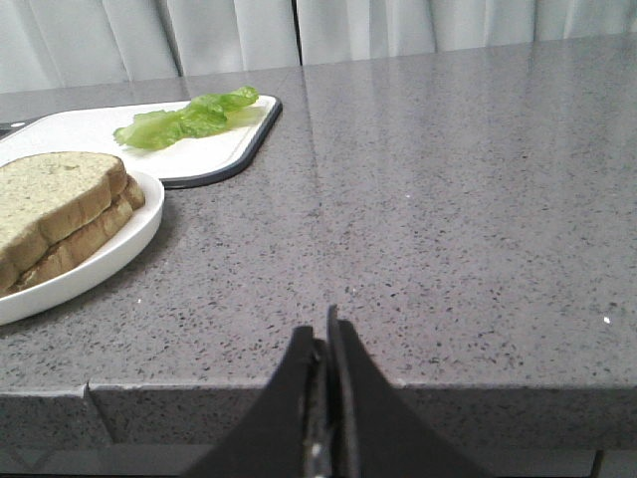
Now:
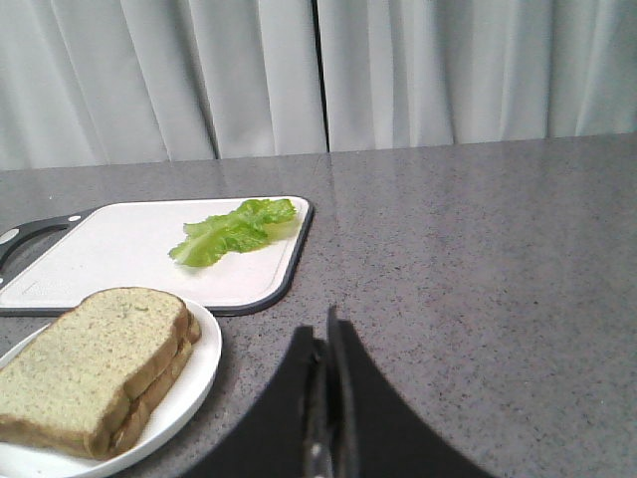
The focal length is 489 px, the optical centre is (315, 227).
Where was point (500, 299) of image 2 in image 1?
[484, 157]
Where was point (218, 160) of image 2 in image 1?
[181, 77]
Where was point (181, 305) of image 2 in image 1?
[118, 161]
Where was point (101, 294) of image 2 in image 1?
[26, 159]
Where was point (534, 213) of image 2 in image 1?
[522, 94]
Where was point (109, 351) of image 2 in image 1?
[27, 198]
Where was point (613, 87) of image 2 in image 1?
out of view
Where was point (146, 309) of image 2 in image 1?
[77, 166]
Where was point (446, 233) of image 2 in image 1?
[426, 114]
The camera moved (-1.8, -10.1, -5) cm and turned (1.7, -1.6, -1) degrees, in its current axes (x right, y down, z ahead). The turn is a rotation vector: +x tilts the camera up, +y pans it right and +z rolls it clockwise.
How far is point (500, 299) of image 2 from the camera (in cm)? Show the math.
In image 1: (484, 157)
Lens distortion: small
Corrected for the turn = (484, 157) rotated by (-1.7, 1.6, 1) degrees = (500, 174)
Shift in y = 174 − 299 = -125 px
Pixels from centre = 174 − 227 = -53 px
Depth = (focal length × move down − pixels from centre × move ahead) ÷ shift = (489 × (-10.1) − (-53) × (-5)) ÷ (-125) = (-4938.9 − 265) ÷ (-125) = -5203.9 ÷ (-125) = 41.6 cm
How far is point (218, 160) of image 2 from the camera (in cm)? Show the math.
In image 1: (181, 77)
Lens distortion: small
Corrected for the turn = (181, 77) rotated by (-1.7, 1.6, 1) degrees = (199, 92)
Shift in y = 92 − 160 = -68 px
Pixels from centre = 92 − 227 = -135 px
Depth = (focal length × move down − pixels from centre × move ahead) ÷ shift = (489 × (-10.1) − (-135) × (-5)) ÷ (-68) = (-4938.9 − 675) ÷ (-68) = -5613.9 ÷ (-68) = 82.6 cm
